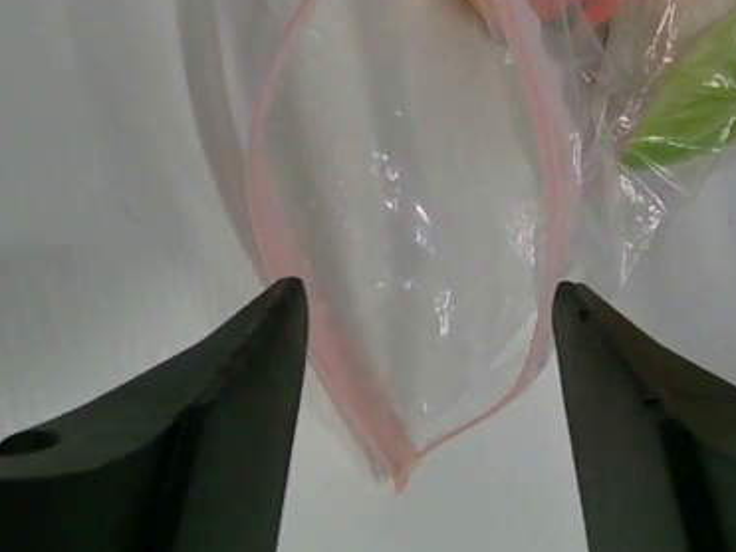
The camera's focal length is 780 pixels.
> please estimate depth for the spot at (651,437)
Give it in centimeters.
8.7
> What is the distance between the camera and the spot at (530,271) in centimeters?
32.6
> Guess how far the spot at (64,205) is from the lens. Give it in centimeters.
21.0
> Along the camera's optical axis, how much farther is the spot at (719,50) than the spot at (129,70) in centimeters?
6.7
